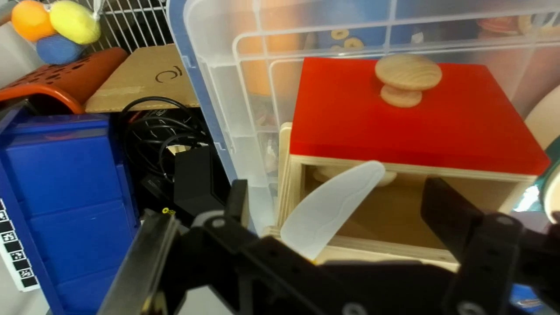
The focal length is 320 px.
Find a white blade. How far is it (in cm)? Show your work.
Position in the image: (323, 210)
Edges: (316, 189), (349, 216)
Size in the image = √((349 − 316)² + (216 − 189)²) = 43 px
Physical size ≈ 2.2 cm
Distance from the camera = focal length × physical size / size in the image = 320 × 2.2 / 43 = 16.4 cm
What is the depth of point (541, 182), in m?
0.202
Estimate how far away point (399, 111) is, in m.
0.168
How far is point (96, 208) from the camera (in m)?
0.453
